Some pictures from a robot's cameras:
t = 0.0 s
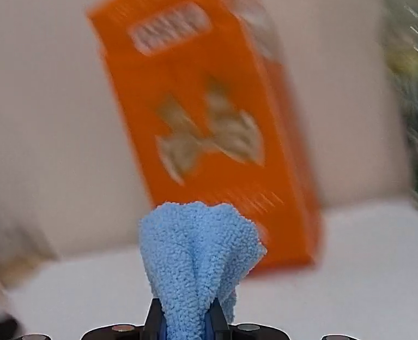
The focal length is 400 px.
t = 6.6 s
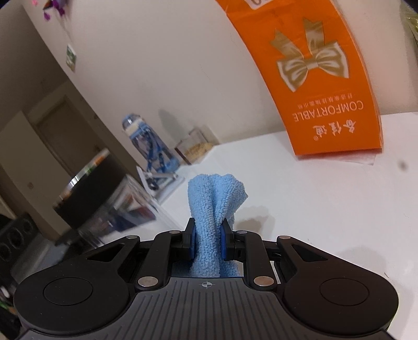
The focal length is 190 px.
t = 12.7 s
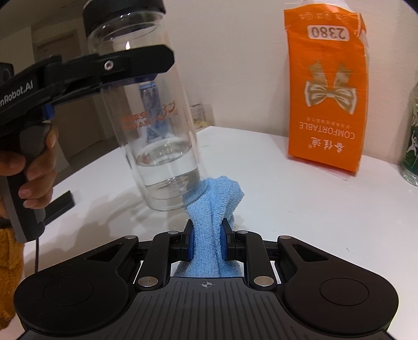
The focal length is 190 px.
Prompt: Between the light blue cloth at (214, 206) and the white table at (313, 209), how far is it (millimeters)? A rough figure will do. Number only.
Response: 163

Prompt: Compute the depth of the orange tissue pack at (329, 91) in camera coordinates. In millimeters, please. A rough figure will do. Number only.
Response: 236

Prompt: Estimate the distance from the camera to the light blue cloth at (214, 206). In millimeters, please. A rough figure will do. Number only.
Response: 136

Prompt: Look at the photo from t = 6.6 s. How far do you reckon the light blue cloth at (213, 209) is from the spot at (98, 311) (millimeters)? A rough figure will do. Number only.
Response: 99

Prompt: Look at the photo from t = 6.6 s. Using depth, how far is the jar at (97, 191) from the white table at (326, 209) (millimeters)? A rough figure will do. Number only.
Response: 215

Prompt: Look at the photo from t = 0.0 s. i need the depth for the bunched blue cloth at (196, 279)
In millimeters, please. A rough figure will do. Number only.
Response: 125

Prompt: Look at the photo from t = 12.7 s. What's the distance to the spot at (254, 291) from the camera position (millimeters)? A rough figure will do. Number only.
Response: 52

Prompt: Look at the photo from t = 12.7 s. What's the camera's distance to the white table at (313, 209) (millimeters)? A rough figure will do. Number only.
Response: 226

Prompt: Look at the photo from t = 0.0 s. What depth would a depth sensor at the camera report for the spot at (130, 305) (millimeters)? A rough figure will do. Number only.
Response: 390

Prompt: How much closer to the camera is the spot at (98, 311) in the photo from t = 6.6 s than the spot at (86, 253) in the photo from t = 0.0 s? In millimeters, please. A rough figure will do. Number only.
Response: 535

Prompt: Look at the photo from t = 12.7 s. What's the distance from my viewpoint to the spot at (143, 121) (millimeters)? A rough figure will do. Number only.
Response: 117

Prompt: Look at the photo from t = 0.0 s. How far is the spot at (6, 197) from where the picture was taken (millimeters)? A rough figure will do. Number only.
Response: 586

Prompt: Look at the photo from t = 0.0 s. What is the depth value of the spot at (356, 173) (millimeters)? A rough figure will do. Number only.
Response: 406

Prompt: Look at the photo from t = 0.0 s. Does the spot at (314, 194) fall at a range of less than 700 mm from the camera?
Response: Yes.

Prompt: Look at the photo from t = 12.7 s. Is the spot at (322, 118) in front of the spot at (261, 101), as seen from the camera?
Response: Yes.

